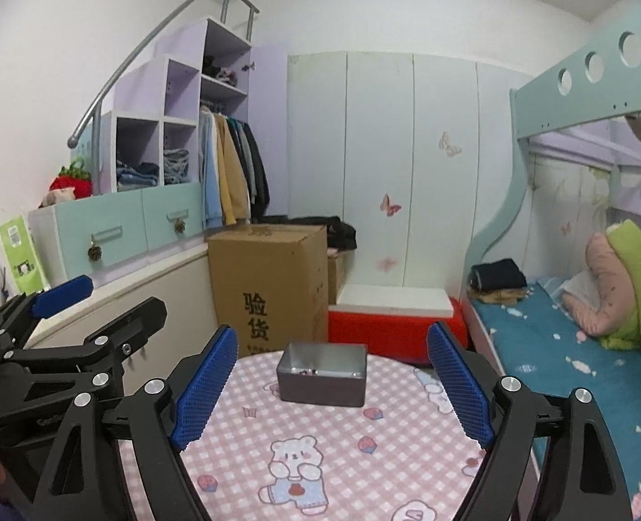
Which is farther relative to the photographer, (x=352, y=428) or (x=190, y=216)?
(x=190, y=216)

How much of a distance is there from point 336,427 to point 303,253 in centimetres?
72.0

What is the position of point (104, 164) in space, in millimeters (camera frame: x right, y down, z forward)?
(-758, -330, 725)

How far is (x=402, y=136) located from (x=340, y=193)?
20.56 inches

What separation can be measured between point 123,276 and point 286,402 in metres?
0.792

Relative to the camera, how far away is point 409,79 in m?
1.368

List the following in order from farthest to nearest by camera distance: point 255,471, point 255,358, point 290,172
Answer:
1. point 290,172
2. point 255,358
3. point 255,471

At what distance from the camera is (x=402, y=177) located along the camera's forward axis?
61.43 inches

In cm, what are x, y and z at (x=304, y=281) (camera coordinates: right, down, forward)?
(-6.1, 8.1, 107.2)

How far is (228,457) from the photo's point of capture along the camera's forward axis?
0.315 meters

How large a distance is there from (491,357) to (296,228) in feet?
3.446

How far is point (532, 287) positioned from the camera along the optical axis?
4.707 feet

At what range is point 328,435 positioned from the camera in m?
0.367

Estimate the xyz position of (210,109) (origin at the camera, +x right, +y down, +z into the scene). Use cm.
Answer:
(-67.8, -91.8, 144.8)

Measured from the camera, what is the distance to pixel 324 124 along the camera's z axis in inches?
61.98

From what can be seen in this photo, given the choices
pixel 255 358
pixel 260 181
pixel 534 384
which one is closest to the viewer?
pixel 255 358

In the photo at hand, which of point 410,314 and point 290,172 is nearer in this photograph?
point 410,314

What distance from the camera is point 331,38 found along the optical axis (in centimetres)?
138.5

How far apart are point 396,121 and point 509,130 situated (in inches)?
28.36

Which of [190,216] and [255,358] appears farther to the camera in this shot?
[190,216]

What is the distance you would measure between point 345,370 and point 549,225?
5.624ft

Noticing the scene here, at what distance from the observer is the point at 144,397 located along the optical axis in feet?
0.218

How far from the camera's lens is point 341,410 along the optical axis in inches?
16.45
